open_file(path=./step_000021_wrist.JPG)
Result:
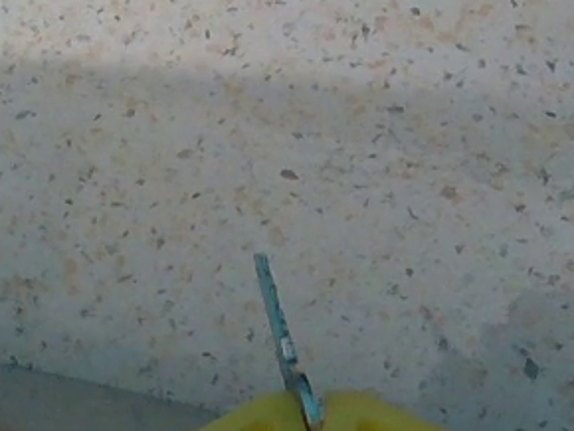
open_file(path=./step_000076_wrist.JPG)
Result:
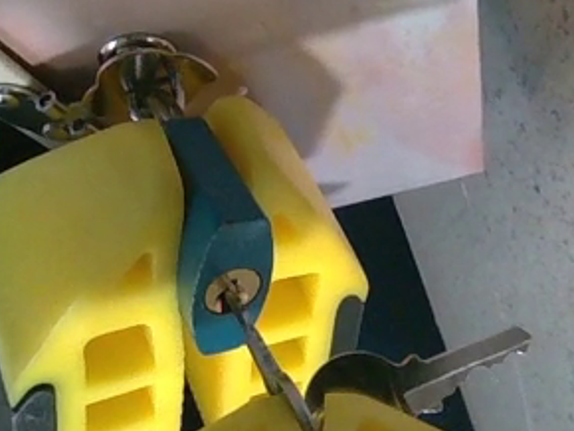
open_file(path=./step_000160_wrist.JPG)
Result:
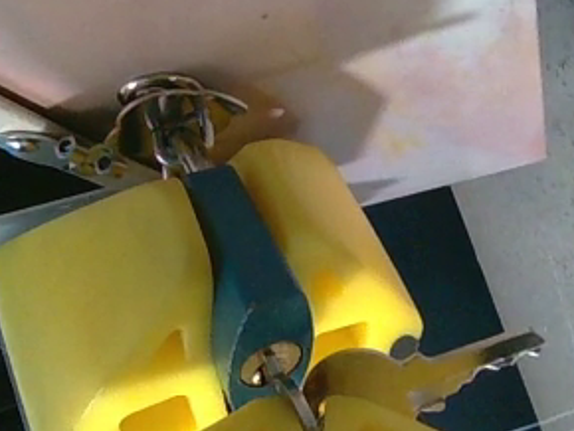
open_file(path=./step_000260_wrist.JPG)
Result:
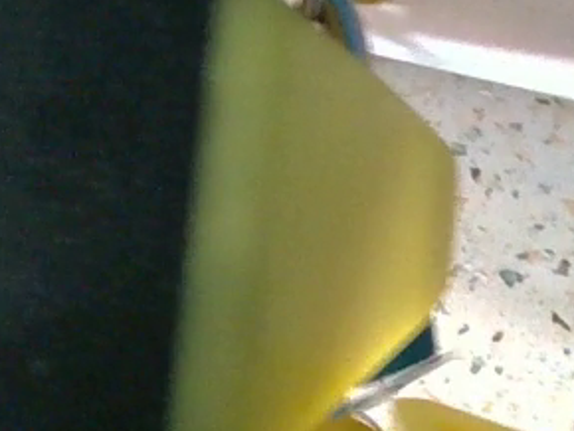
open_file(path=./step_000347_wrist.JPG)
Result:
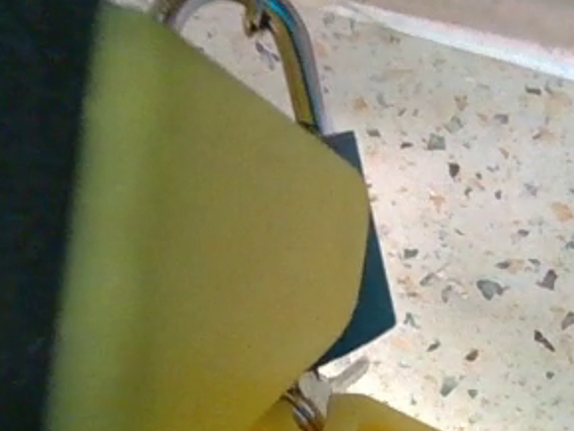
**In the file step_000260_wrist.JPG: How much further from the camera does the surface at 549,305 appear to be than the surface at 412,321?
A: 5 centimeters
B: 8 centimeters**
B

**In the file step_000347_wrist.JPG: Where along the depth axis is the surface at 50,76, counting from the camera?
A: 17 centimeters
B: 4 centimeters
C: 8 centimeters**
B

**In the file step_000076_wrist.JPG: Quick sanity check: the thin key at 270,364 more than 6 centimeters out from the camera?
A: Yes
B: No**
A

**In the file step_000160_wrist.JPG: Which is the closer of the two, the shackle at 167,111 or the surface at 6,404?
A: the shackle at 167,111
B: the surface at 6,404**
A

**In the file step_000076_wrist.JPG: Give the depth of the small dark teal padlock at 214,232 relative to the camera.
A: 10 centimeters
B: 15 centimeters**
A

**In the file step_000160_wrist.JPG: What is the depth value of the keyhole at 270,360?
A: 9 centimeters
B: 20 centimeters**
A

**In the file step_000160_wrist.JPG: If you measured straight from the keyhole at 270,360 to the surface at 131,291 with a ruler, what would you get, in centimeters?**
2 centimeters

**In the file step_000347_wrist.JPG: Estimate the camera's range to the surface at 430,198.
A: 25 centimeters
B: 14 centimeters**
B

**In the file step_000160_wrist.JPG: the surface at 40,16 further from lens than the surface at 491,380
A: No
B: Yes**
A

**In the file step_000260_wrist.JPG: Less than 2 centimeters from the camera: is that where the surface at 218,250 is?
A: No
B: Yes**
A

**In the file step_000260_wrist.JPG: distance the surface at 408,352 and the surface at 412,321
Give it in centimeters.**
1 centimeter

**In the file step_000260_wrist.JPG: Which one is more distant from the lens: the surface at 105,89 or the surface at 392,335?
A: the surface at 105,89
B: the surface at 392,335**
B

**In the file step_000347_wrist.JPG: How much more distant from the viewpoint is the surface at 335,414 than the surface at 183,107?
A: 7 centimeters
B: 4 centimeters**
B

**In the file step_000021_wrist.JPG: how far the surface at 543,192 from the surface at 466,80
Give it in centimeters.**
3 centimeters

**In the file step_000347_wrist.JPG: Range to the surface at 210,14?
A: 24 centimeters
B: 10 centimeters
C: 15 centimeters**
C

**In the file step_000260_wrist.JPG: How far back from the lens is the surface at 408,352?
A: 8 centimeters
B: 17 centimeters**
A

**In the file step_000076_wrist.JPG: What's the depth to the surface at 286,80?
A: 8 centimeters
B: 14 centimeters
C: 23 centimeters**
B

